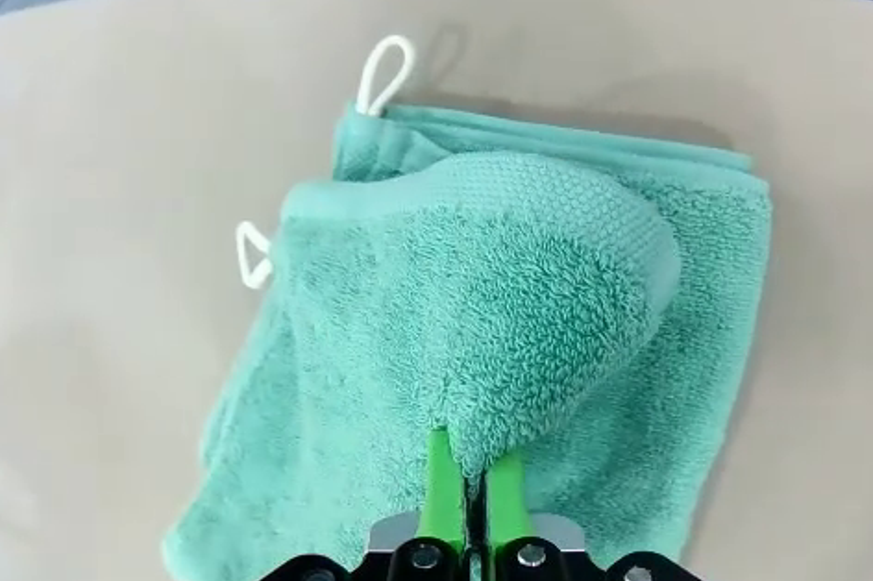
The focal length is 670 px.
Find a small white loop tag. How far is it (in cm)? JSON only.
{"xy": [248, 235], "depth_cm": 31.1}
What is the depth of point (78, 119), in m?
0.37
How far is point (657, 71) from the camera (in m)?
0.23
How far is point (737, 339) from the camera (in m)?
0.21
